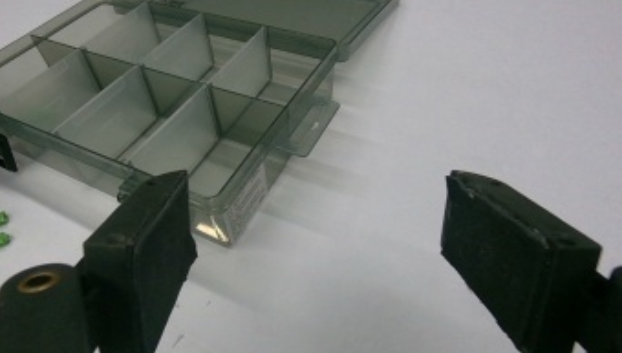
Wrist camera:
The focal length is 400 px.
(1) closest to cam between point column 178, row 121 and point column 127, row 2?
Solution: point column 178, row 121
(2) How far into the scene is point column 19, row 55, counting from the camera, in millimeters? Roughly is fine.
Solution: 245 millimeters
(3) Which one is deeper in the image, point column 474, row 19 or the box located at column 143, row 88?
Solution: point column 474, row 19
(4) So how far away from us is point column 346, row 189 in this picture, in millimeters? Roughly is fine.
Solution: 213 millimeters
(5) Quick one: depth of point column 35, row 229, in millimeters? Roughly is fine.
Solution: 197 millimeters
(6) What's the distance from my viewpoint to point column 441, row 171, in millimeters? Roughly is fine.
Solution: 220 millimeters
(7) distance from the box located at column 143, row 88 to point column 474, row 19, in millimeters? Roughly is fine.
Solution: 255 millimeters
